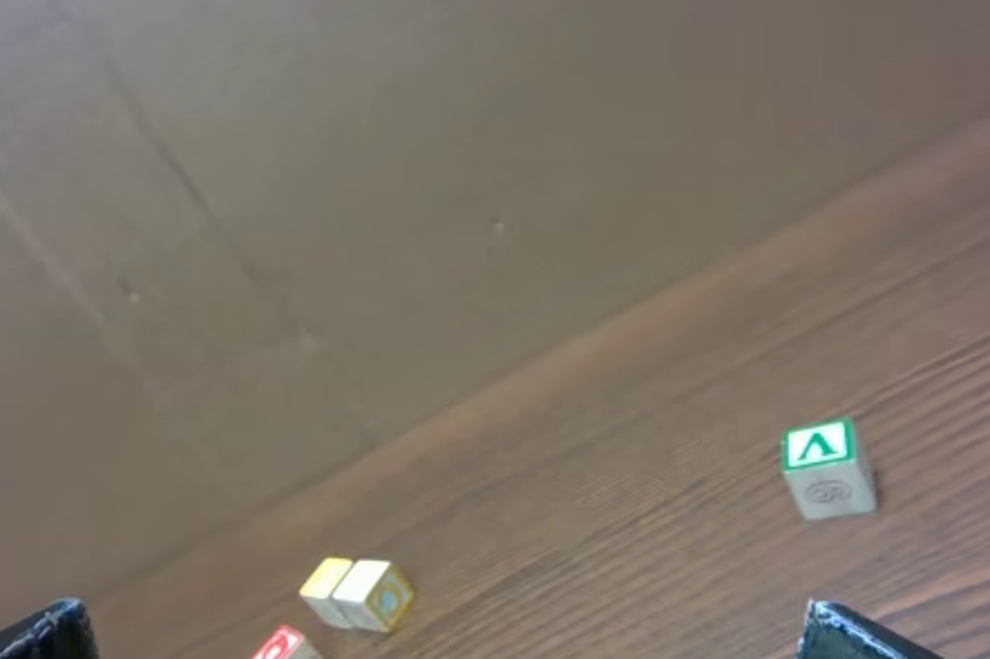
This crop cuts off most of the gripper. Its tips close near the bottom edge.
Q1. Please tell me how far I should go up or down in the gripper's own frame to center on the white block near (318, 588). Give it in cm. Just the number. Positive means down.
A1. 24.0

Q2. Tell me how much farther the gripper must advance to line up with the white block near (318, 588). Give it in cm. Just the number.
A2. 28.6

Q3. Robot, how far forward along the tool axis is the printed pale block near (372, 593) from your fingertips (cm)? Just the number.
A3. 26.1

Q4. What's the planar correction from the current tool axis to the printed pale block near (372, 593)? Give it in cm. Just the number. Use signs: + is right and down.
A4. -4.3, 22.1

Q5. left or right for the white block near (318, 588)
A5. left

